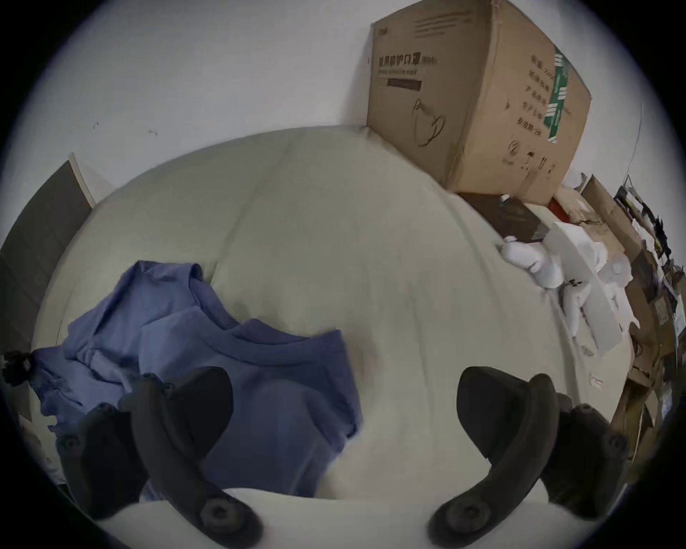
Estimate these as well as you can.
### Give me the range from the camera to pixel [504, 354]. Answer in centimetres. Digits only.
16.6

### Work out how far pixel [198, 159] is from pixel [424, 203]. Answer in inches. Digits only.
28.3

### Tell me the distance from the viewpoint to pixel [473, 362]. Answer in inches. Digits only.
6.4

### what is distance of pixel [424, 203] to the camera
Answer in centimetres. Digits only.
32.9

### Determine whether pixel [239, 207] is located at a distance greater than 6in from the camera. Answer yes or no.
Yes.

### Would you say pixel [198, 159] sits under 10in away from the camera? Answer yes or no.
No.

